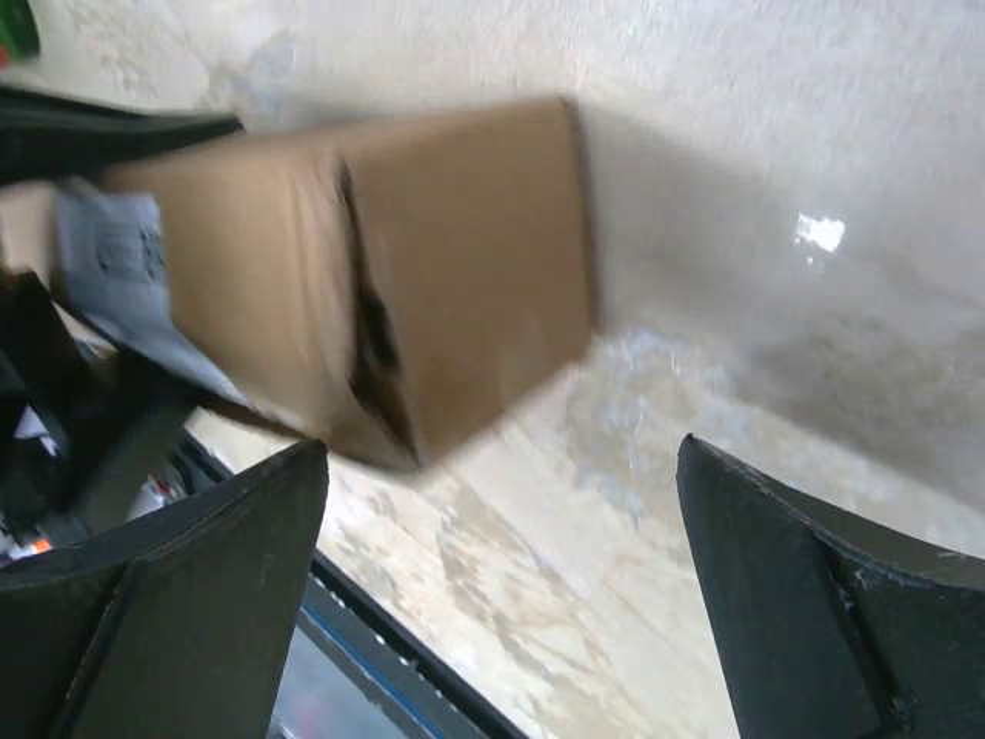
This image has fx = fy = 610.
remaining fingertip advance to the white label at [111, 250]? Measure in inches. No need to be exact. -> Around 2 in
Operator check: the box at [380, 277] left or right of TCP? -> Left
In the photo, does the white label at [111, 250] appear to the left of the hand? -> Yes
